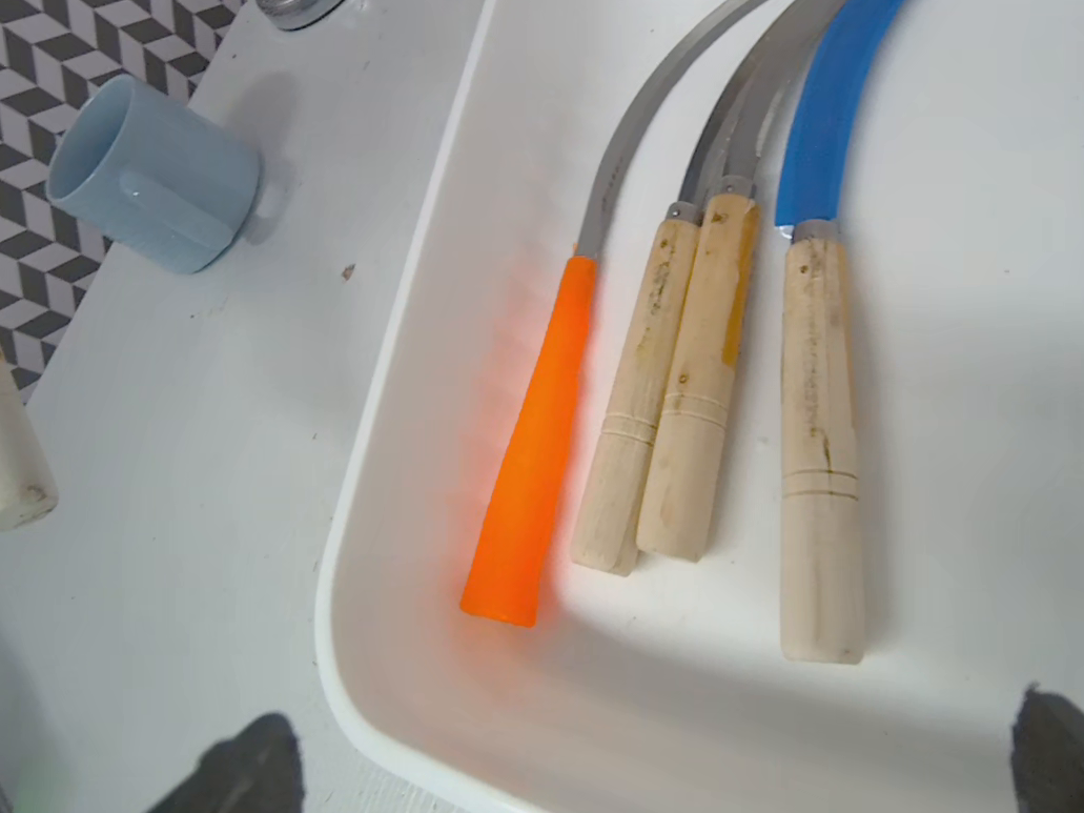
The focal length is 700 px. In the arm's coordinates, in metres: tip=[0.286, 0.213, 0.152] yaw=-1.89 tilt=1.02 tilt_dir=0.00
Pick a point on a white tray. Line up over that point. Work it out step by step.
White tray: pixel (801, 798)
Where the gripper would land: (826, 736)
Offset right in the image ≈ -0.007 m
Offset up in the image ≈ -0.014 m
Image right, in the arm's axes = (cos(yaw), sin(yaw)) = (cos(-1.89), sin(-1.89)) = (-0.314, -0.949)
Image up, in the arm's axes = (-sin(yaw), cos(yaw)) = (0.949, -0.314)
Move = offset right * image right + offset up * image up = -0.007 * (-0.314, -0.949) + (-0.014) * (0.949, -0.314) = (-0.011, 0.011) m
New position = tip + move = (0.286, 0.213) + (-0.011, 0.011) = (0.275, 0.224) m
Length of the move = sqrt((-0.011)^2 + 0.011^2) = 0.016 m
Lined up already (within 0.02 m)? 0.016 < 0.02, so yes
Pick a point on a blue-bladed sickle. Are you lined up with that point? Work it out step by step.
Blue-bladed sickle: pixel (822, 602)
Where the gripper would land: (826, 736)
Offset right in the image ≈ 0.006 m
Offset up in the image ≈ 0.032 m
Image right, in the arm's axes = (cos(yaw), sin(yaw)) = (cos(-1.89), sin(-1.89)) = (-0.314, -0.949)
Image up, in the arm's axes = (-sin(yaw), cos(yaw)) = (0.949, -0.314)
Move = offset right * image right + offset up * image up = 0.006 * (-0.314, -0.949) + 0.032 * (0.949, -0.314) = (0.028, -0.016) m
New position = tip + move = (0.286, 0.213) + (0.028, -0.016) = (0.314, 0.197) m
Length of the move = sqrt(0.028^2 + (-0.016)^2) = 0.032 m
Lined up (within 0.02 m)? 0.032 >= 0.02, so no
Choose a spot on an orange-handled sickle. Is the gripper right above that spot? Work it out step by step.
Orange-handled sickle: pixel (513, 544)
Where the gripper would land: (826, 736)
Offset right in the image ≈ -0.104 m
Offset up in the image ≈ 0.057 m
Image right, in the arm's axes = (cos(yaw), sin(yaw)) = (cos(-1.89), sin(-1.89)) = (-0.314, -0.949)
Image up, in the arm's axes = (-sin(yaw), cos(yaw)) = (0.949, -0.314)
Move = offset right * image right + offset up * image up = -0.104 * (-0.314, -0.949) + 0.057 * (0.949, -0.314) = (0.087, 0.081) m
New position = tip + move = (0.286, 0.213) + (0.087, 0.081) = (0.373, 0.294) m
Length of the move = sqrt(0.087^2 + 0.081^2) = 0.119 m
Lined up (within 0.02 m)? 0.119 >= 0.02, so no
